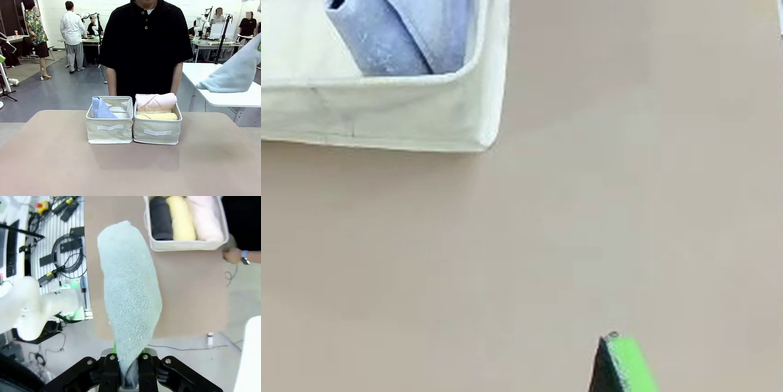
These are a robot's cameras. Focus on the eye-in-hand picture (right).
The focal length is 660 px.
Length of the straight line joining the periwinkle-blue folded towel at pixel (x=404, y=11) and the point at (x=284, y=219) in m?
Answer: 0.234 meters
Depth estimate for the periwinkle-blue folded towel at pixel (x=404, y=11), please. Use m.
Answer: 0.489 meters
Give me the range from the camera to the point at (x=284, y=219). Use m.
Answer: 0.589 meters
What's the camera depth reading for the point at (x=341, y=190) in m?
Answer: 0.599 meters
